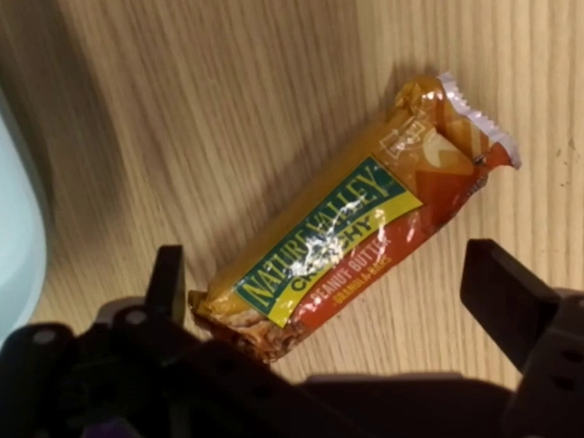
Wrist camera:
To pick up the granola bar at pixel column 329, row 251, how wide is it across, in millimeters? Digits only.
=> 41
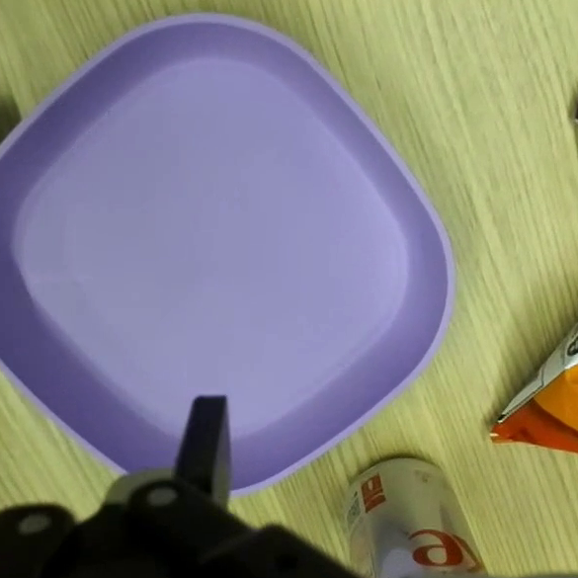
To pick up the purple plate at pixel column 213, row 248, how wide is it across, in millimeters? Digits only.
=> 184
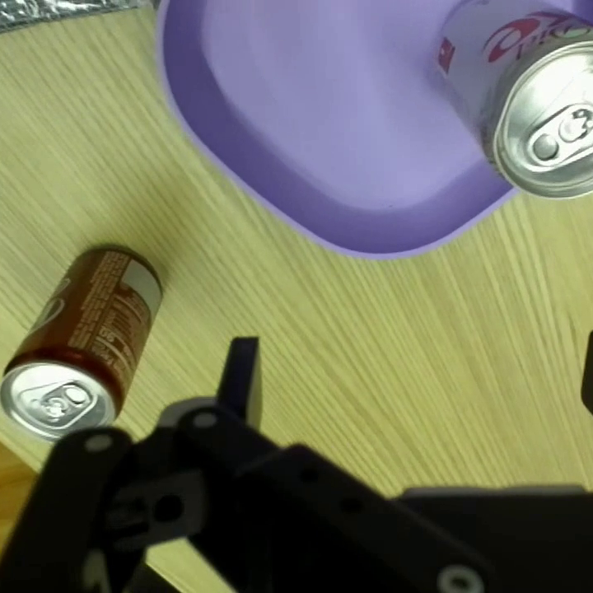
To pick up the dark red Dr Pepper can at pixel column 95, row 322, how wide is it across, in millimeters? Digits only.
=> 55
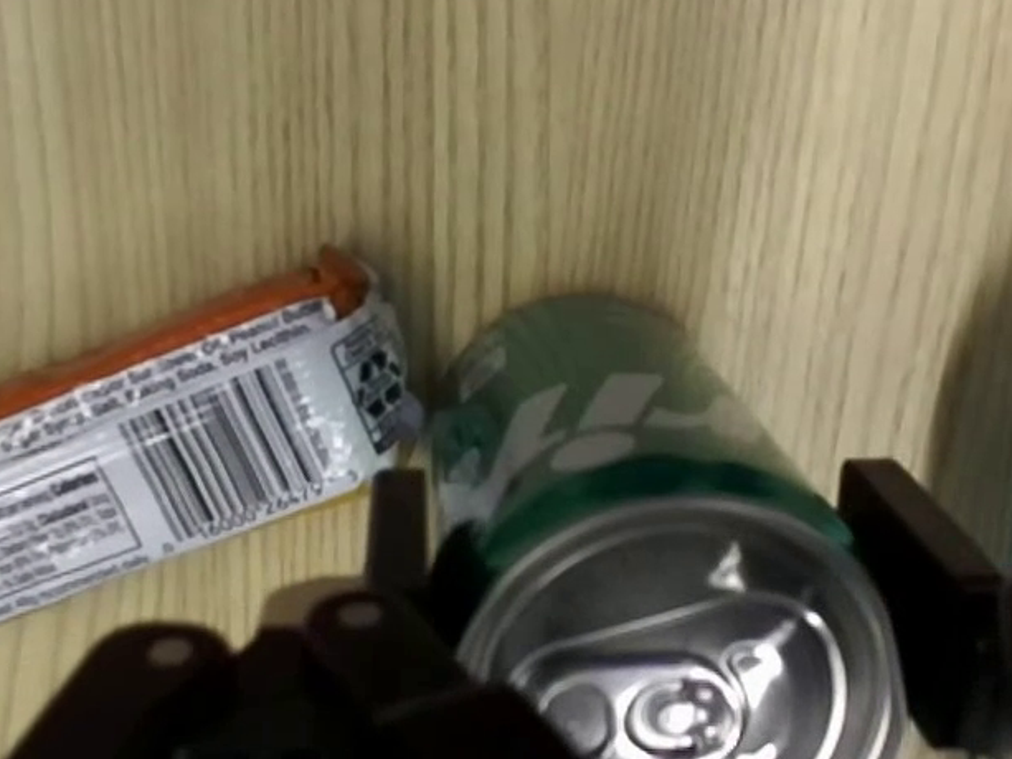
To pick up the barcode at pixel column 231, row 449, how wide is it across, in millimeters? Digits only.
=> 31
